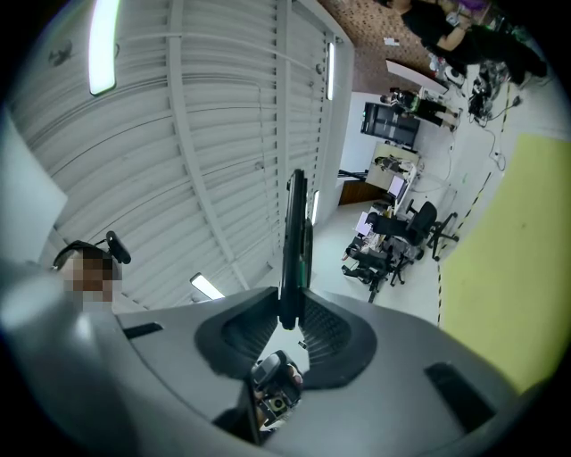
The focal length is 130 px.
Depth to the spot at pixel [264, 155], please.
208.8 cm
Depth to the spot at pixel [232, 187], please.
190.6 cm
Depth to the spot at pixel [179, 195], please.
135.0 cm
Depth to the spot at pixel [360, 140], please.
621.1 cm
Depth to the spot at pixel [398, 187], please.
189.7 cm
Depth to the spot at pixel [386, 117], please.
501.7 cm
